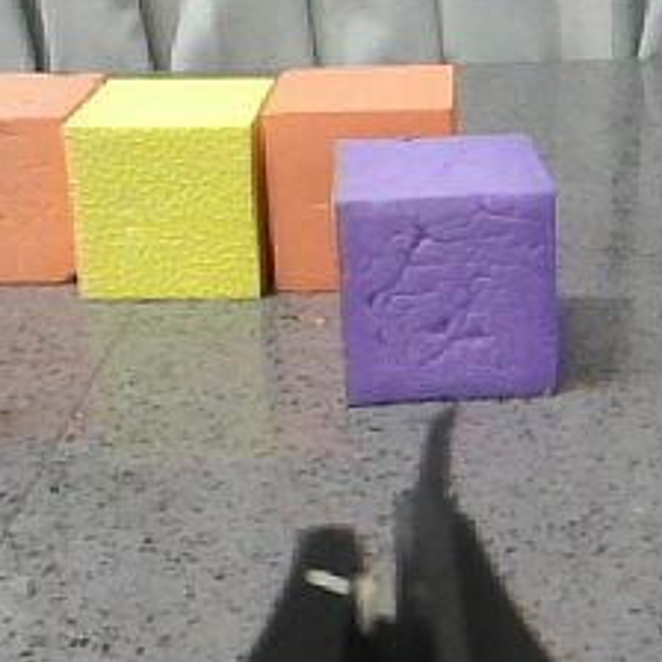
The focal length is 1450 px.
Can I get the width of the purple cube at (x=447, y=267)?
1) 5.7 cm
2) 3.6 cm
Answer:
1
Quick one: depth of the purple cube at (x=447, y=267)?
1) 38.2 cm
2) 61.9 cm
3) 14.6 cm
4) 23.6 cm
Answer:
1
